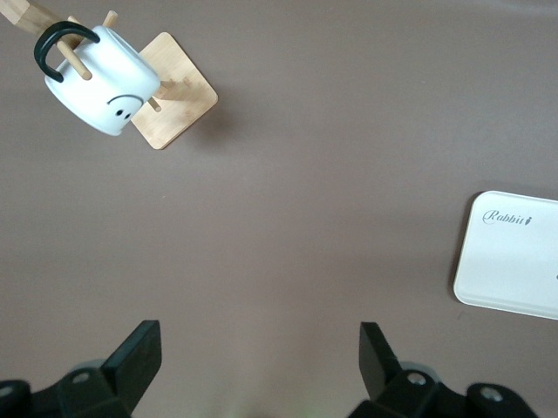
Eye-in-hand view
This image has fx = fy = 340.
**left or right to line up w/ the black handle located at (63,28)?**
left

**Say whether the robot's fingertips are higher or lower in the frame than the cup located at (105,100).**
lower

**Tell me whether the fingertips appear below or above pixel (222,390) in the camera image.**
above

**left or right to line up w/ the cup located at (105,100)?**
left

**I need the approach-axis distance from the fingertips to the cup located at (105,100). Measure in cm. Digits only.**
21.9

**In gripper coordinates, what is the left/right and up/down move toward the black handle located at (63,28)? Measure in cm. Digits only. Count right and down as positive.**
-20.3, -22.7

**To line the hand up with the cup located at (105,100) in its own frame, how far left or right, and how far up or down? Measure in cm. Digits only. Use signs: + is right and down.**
-18.3, -16.7

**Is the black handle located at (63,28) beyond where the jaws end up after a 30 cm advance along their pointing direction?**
no

